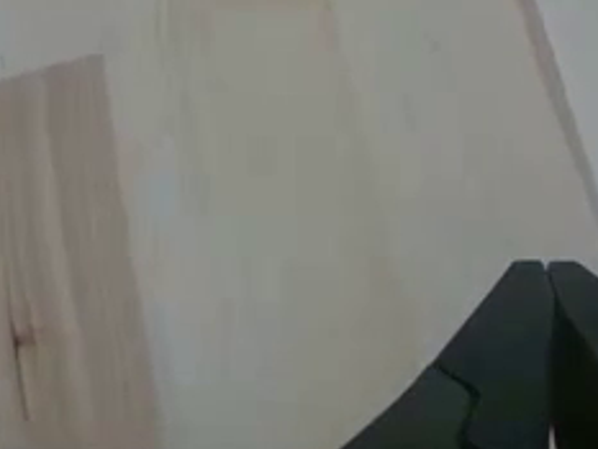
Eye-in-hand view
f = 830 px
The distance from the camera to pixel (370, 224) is 7 inches.
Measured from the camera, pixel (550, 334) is 3 inches away.
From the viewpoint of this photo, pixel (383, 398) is 6 inches away.
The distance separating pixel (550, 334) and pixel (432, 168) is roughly 4 inches.
